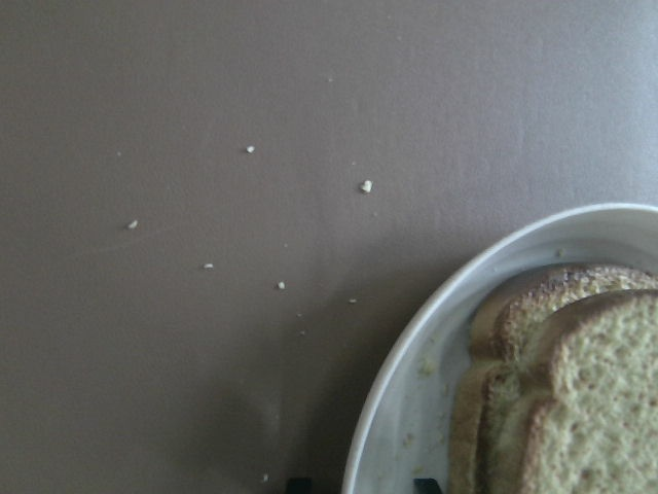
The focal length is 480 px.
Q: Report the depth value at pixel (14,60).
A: 12.9 centimetres
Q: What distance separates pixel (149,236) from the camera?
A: 14.0 centimetres
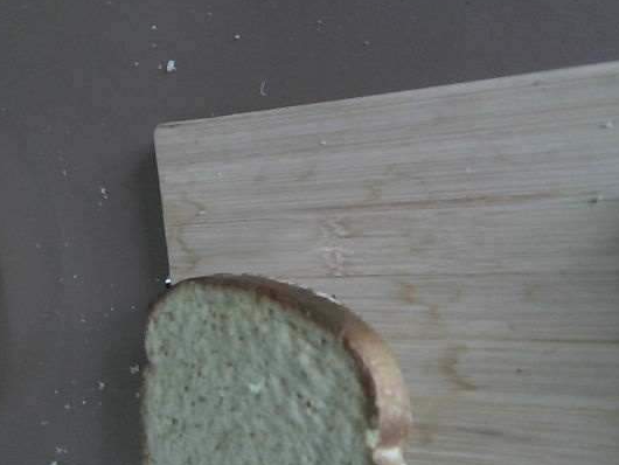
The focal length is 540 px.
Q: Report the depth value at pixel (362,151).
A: 19.3 centimetres
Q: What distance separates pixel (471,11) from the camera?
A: 19.4 centimetres
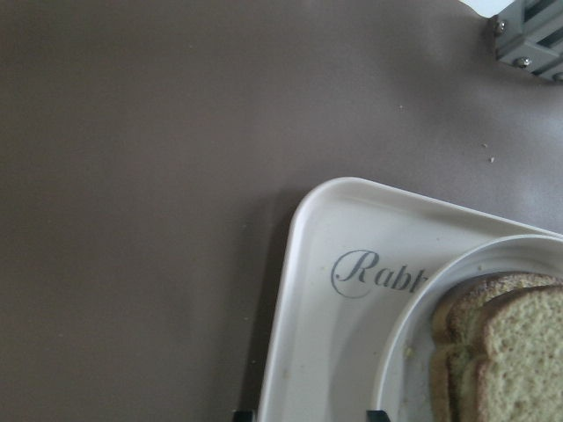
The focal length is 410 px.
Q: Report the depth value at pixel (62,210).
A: 18.7 centimetres
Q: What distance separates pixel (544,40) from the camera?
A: 24.8 centimetres
